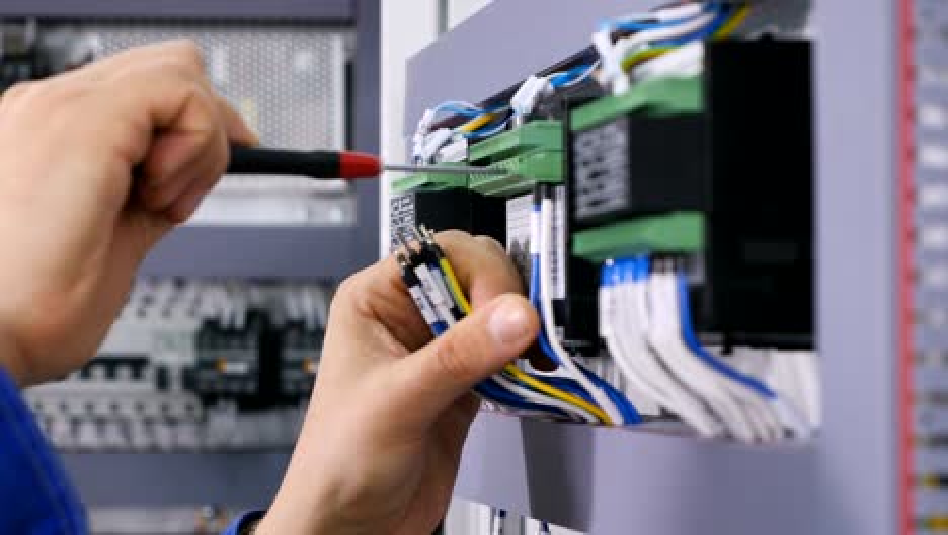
- Does the black plastic housing near (726, 187) or the wire bundle near (511, 377) sit farther from the camera? Answer in a sentence.
- As for the black plastic housing near (726, 187) and the wire bundle near (511, 377), the farther away is the wire bundle.
- Does the screwdriver or the spot at pixel (687, 268) sit farther from the camera? Answer in a sentence.
- As for the screwdriver and the spot at pixel (687, 268), the farther away is the screwdriver.
- Does the spot at pixel (938, 134) or the yellow wire near (515, 369) sit farther from the camera? Answer in a sentence.
- As for the spot at pixel (938, 134) and the yellow wire near (515, 369), the farther away is the yellow wire near (515, 369).
- Depth estimate for the spot at pixel (481, 351), please. I need it in cm. Answer in a sentence.
- The z-distance from the camera to the spot at pixel (481, 351) is 69 cm.
- Give me the direct distance from the black plastic housing near (726, 187) to the wire bundle near (511, 377). I need it in cm. Answer in a sentence.
- The 3D distance between the black plastic housing near (726, 187) and the wire bundle near (511, 377) comes to 17 cm.
- What is the distance between the camera and the blue wire near (554, 357), in cm? Answer in a sentence.
- The estimated depth of the blue wire near (554, 357) from the camera is 71 cm.
- So is the spot at pixel (651, 33) further from the camera than 28 cm, would you say?
- yes
